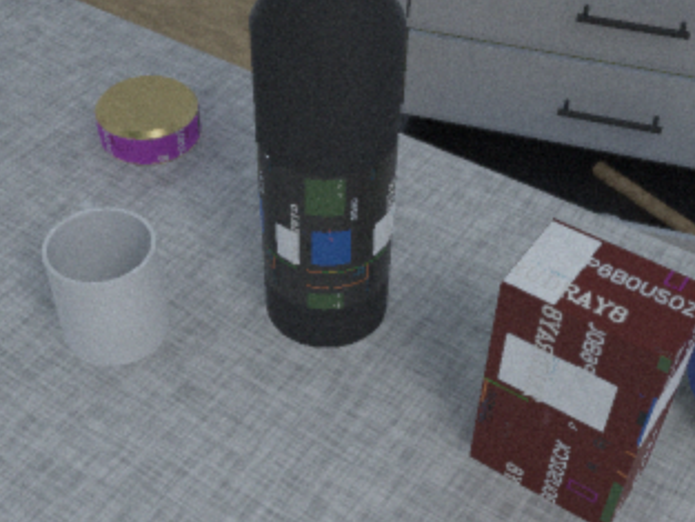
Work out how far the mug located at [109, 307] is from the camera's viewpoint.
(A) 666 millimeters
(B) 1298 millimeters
(A)
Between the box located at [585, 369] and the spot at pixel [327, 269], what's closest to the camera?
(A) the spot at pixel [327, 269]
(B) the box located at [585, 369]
(B)
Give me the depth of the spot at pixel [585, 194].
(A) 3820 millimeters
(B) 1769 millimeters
(B)
